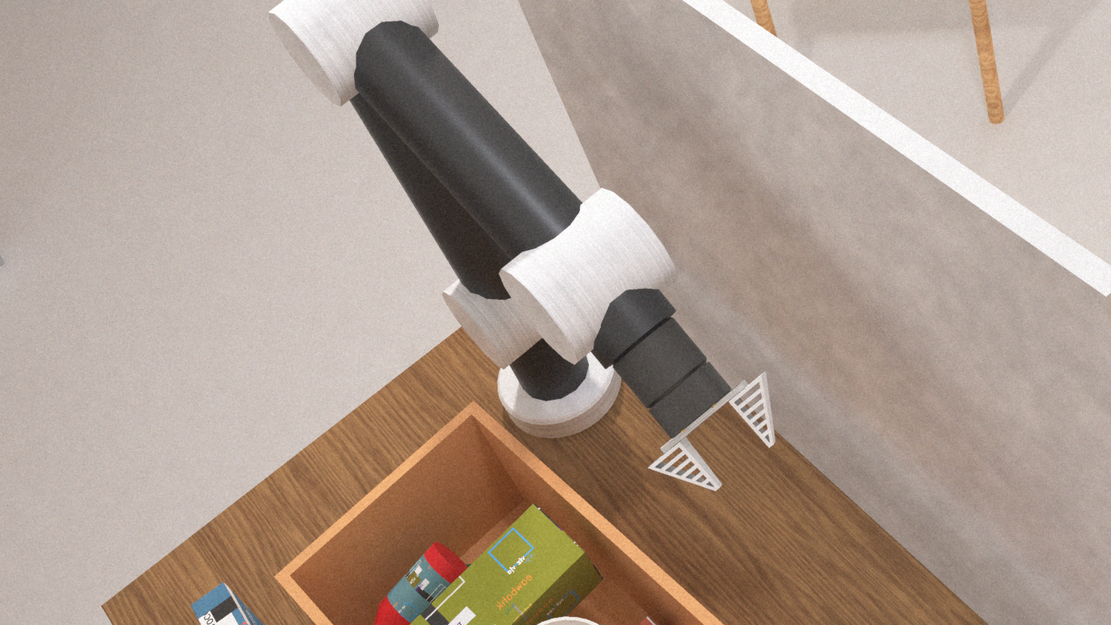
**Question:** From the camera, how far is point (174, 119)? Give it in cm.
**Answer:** Around 392 cm.

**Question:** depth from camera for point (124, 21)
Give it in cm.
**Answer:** Around 420 cm.

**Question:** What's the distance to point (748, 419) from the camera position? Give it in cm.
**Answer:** Around 145 cm.

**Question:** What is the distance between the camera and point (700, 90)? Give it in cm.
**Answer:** Around 153 cm.

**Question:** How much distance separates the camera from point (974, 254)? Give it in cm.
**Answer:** Around 127 cm.

